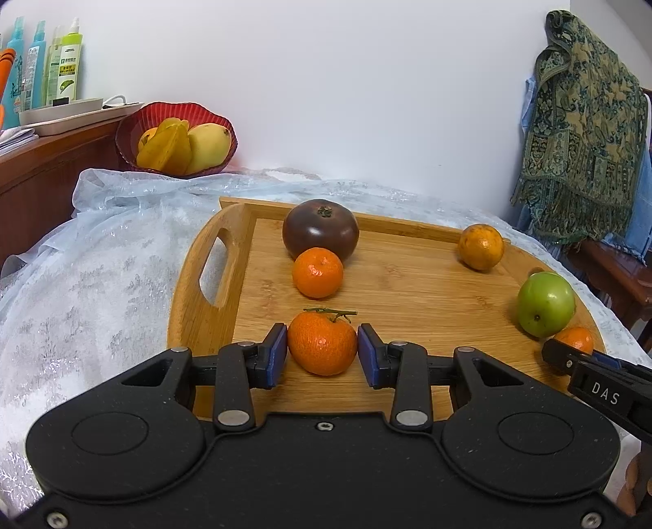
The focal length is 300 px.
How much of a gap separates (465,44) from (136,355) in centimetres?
79.5

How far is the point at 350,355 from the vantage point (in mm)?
141

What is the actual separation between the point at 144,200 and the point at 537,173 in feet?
2.63

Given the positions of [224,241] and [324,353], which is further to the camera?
[224,241]

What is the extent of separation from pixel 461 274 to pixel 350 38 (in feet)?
1.73

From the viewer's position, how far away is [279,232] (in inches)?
11.75

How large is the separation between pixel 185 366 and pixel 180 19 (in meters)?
0.69

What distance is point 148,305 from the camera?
0.626 ft

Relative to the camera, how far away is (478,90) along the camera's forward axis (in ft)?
1.90

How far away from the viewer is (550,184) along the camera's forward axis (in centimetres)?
55.2

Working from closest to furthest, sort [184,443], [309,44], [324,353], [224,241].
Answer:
[184,443] < [324,353] < [224,241] < [309,44]

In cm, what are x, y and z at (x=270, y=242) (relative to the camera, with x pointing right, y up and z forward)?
(-5.0, 1.2, 28.1)

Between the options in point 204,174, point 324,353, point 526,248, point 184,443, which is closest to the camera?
point 184,443

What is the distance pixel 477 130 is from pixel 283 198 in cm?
53.8

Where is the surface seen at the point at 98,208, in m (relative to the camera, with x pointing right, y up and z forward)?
(-0.276, 0.058, 0.292)

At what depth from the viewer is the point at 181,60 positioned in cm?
49.1

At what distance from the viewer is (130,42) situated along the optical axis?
17.27 inches

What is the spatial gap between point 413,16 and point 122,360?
74.6 centimetres

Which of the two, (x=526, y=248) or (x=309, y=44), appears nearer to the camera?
(x=526, y=248)

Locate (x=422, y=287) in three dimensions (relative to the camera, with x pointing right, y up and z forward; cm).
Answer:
(8.8, -2.8, 26.2)

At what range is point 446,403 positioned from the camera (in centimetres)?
14.9

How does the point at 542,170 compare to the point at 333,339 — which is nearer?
the point at 333,339

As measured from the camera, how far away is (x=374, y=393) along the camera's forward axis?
0.16 m
